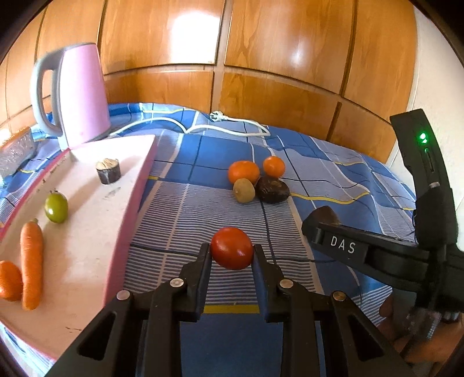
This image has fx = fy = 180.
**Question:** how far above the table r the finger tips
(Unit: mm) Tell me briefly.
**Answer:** I'd estimate 23 mm.

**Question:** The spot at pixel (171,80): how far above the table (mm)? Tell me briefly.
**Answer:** It's 122 mm up.

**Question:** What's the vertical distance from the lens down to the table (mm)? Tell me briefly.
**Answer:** The camera is at 132 mm.

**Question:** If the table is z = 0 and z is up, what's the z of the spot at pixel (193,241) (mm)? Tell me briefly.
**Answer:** Its height is 0 mm.

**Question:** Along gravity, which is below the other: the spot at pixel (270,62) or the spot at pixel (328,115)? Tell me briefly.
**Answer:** It's the spot at pixel (328,115).

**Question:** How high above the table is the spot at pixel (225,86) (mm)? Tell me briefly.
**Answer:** It's 114 mm up.

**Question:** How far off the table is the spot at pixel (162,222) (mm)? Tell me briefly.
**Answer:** It's 0 mm up.

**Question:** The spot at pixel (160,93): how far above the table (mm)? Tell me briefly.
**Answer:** It's 84 mm up.

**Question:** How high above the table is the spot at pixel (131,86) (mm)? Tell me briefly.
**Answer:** It's 114 mm up.

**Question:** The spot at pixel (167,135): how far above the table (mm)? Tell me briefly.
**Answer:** Its height is 20 mm.

